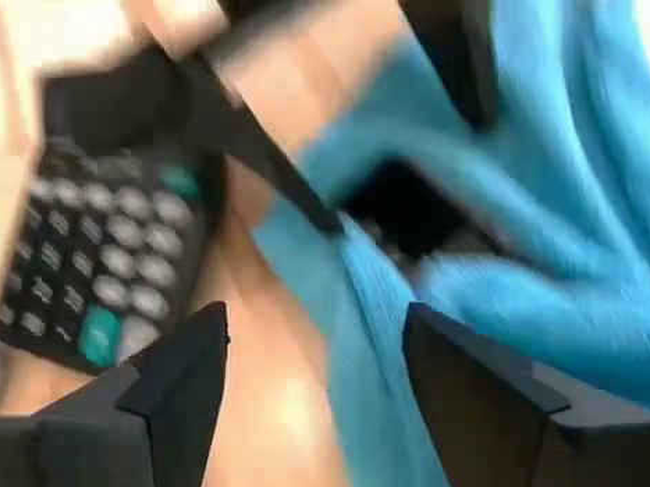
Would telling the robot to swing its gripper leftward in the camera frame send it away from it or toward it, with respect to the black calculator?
toward it
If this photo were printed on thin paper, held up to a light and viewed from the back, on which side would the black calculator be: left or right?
right
